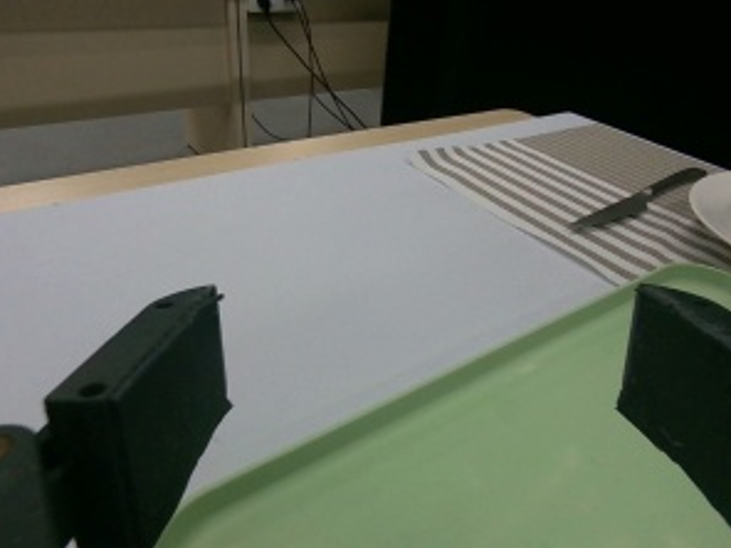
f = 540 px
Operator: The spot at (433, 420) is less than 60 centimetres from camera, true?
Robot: Yes.
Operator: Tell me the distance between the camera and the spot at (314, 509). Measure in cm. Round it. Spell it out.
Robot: Twenty-one centimetres.
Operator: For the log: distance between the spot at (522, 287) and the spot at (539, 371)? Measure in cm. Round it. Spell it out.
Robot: Nine centimetres.
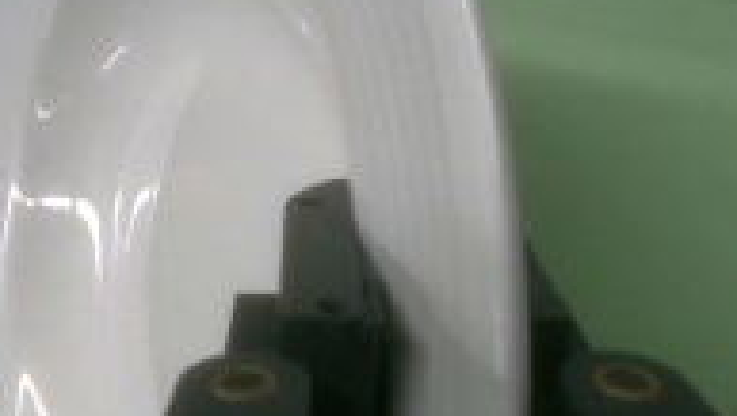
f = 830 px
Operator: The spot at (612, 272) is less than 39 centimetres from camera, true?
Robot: Yes.
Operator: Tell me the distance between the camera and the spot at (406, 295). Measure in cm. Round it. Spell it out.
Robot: Eight centimetres.
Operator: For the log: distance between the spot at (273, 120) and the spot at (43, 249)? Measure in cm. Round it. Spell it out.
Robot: Eight centimetres.
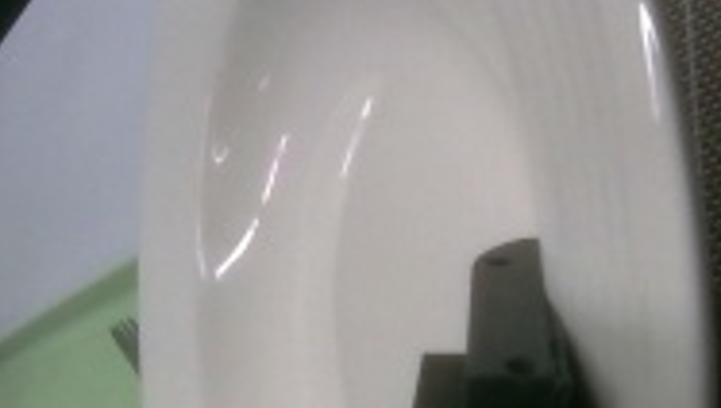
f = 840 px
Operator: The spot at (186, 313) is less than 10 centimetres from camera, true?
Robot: No.
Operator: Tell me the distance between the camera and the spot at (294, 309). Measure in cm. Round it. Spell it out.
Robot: Twenty centimetres.
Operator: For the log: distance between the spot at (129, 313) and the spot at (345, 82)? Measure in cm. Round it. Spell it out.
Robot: Twenty centimetres.
